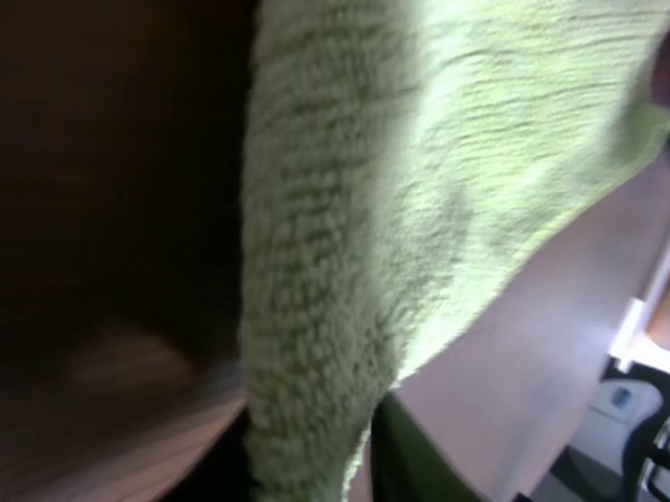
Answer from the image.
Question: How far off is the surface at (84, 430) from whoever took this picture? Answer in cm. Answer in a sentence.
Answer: The surface at (84, 430) lies at roughly 7.3 cm from the camera.

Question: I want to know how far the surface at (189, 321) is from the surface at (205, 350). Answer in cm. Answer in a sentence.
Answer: The Euclidean distance from the surface at (189, 321) to the surface at (205, 350) measures 0.9 cm.

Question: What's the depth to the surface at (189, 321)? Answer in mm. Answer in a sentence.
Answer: The surface at (189, 321) is at a depth of 82 mm.

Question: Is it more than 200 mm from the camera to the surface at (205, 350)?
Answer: no

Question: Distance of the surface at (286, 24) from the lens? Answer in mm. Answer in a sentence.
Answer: The surface at (286, 24) lies at roughly 75 mm from the camera.

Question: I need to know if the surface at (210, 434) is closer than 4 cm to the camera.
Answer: no

